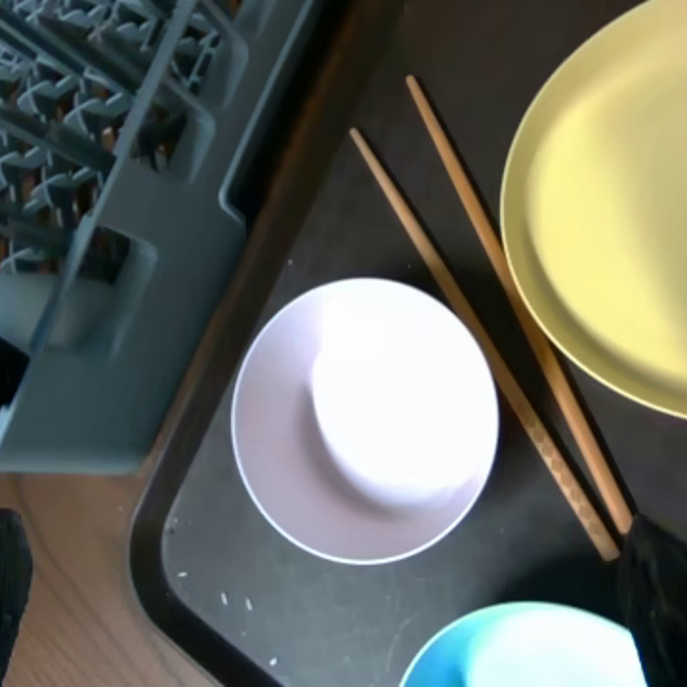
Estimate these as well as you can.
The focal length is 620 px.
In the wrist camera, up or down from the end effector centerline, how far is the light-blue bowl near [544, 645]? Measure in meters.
down: 0.15 m
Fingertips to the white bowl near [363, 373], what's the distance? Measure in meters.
around 0.22 m
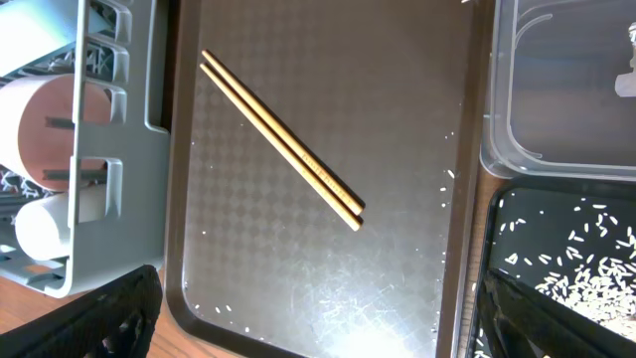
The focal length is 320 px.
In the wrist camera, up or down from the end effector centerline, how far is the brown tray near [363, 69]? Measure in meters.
up: 0.04 m
